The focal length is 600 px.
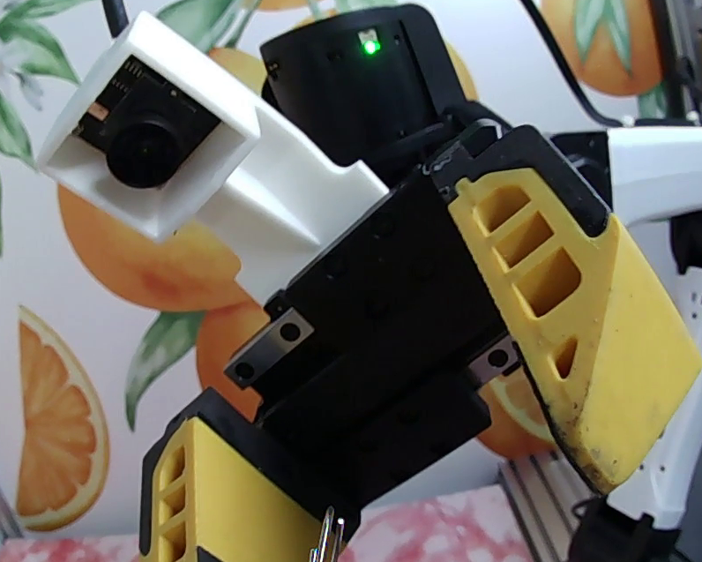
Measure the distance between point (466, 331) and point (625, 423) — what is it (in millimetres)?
75

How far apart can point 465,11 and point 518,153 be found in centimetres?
54.8

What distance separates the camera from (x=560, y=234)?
0.106 m

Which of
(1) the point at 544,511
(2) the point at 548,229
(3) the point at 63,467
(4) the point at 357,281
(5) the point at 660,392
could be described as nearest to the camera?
(5) the point at 660,392

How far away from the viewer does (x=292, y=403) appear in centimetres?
17.3

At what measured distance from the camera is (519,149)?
0.125 meters

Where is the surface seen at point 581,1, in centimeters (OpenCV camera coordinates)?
(27.1, -32.8, 59.2)

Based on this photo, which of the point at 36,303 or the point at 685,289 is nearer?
the point at 685,289

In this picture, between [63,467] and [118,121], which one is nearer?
[118,121]

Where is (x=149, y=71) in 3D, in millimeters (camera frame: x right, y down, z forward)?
(-43, -47, 120)

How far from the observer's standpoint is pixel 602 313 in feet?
0.301

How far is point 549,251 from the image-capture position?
106mm

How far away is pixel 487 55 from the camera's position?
1.993 feet

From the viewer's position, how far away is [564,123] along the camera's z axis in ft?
2.070

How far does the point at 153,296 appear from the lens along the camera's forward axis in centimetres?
66.2

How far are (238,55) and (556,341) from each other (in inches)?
22.85

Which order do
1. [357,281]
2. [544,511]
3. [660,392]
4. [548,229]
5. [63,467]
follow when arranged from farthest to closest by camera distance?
[63,467] > [544,511] > [357,281] > [548,229] > [660,392]

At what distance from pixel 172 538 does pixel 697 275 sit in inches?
14.98

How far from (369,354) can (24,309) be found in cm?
63.5

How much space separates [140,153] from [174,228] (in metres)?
0.022

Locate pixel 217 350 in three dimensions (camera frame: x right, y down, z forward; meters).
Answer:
(-0.155, 0.081, 0.683)

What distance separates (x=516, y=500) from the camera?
25.93 inches

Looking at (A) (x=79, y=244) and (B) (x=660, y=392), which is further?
(A) (x=79, y=244)
